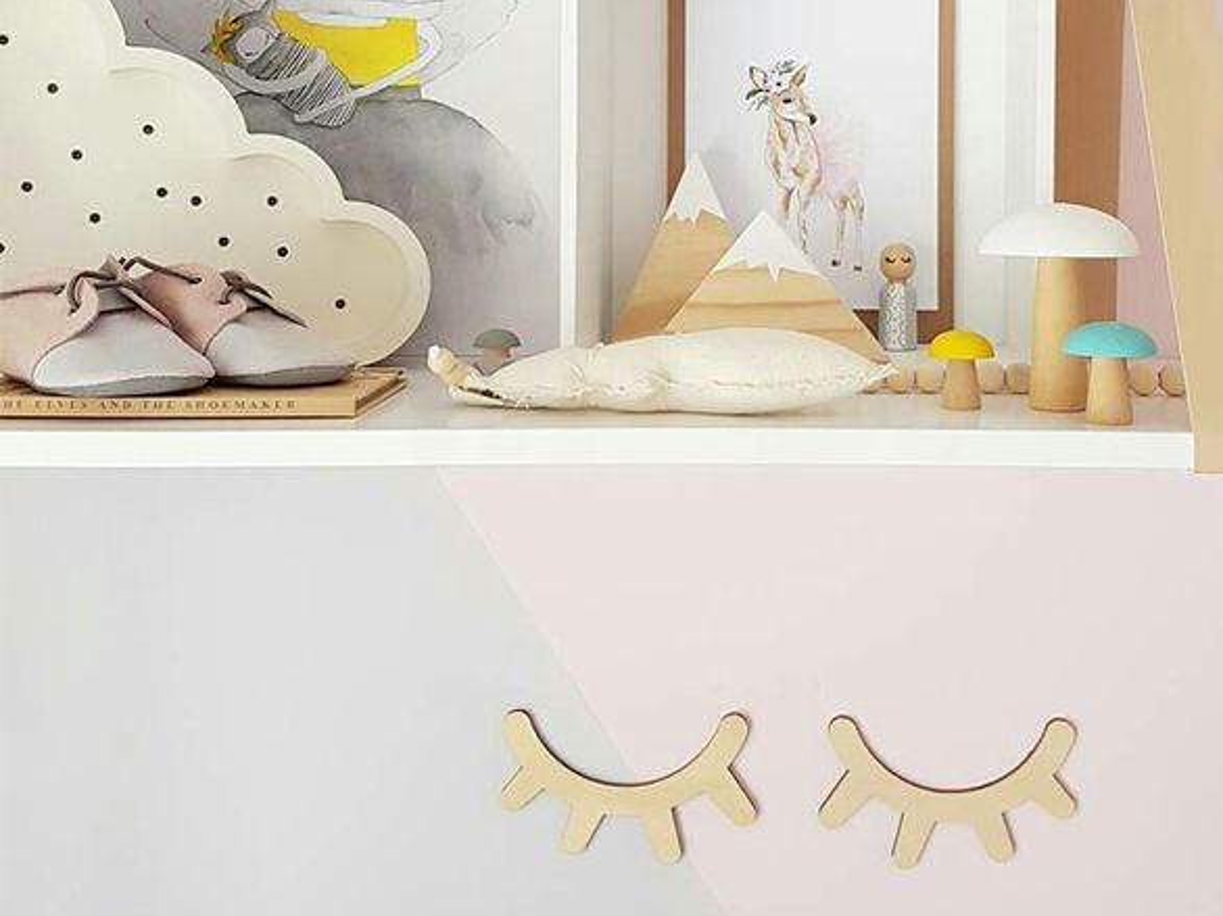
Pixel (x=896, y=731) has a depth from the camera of 1.64 metres.
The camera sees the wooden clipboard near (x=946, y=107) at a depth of 1.58 metres.
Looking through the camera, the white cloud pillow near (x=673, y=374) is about 1.33 metres away.
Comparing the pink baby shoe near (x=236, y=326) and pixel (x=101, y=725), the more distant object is pixel (x=101, y=725).
